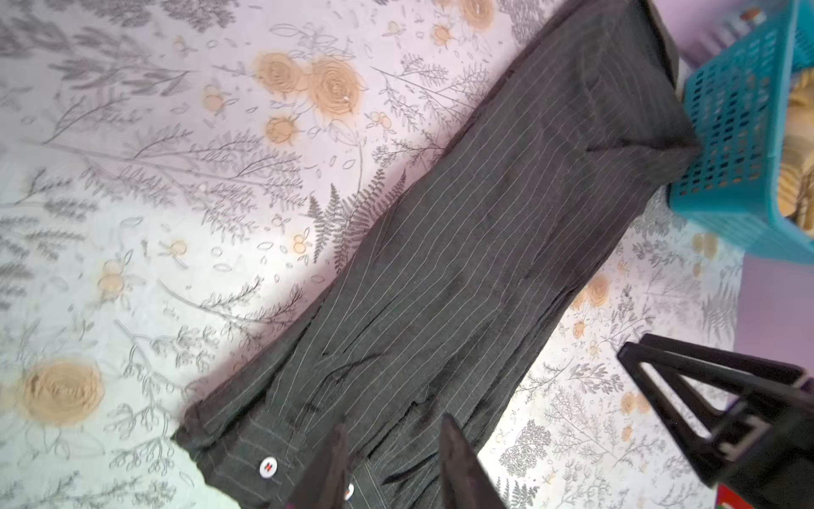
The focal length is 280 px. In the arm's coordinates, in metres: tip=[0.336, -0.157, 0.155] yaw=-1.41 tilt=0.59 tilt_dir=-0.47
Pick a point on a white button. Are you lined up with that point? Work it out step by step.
White button: pixel (269, 463)
Spot straight below the gripper: (328, 339)
Offset right in the image ≈ -0.041 m
Offset up in the image ≈ -0.080 m
Image right, in the arm's axes = (cos(yaw), sin(yaw)) = (cos(-1.41), sin(-1.41)) = (0.160, -0.987)
Image up, in the arm's axes = (-sin(yaw), cos(yaw)) = (0.987, 0.160)
Move = offset right × image right + offset up × image up = -0.041 × (0.160, -0.987) + (-0.080) × (0.987, 0.160) = (-0.086, 0.028) m
New position = tip + move = (0.336, -0.157) + (-0.086, 0.028) = (0.250, -0.129) m
Distance to move = √((-0.086)² + 0.028²) = 0.090 m
Lined up (within 0.02 m)? 0.090 ≥ 0.02, so no
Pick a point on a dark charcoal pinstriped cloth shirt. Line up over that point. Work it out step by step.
Dark charcoal pinstriped cloth shirt: pixel (422, 336)
Spot straight below the gripper: (328, 339)
Offset right in the image ≈ 0.082 m
Offset up in the image ≈ -0.006 m
Image right, in the arm's axes = (cos(yaw), sin(yaw)) = (cos(-1.41), sin(-1.41)) = (0.160, -0.987)
Image up, in the arm's axes = (-sin(yaw), cos(yaw)) = (0.987, 0.160)
Move = offset right × image right + offset up × image up = 0.082 × (0.160, -0.987) + (-0.006) × (0.987, 0.160) = (0.007, -0.082) m
New position = tip + move = (0.336, -0.157) + (0.007, -0.082) = (0.343, -0.239) m
Distance to move = √(0.007² + (-0.082)²) = 0.082 m
Lined up to begin with (within 0.02 m)? 0.082 ≥ 0.02, so no
